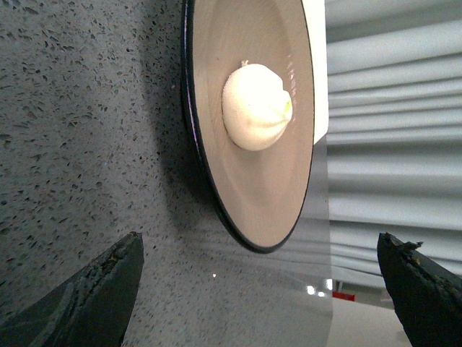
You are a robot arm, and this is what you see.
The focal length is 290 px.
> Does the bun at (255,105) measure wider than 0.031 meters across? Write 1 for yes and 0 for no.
1
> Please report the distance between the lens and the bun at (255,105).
6.8 inches.
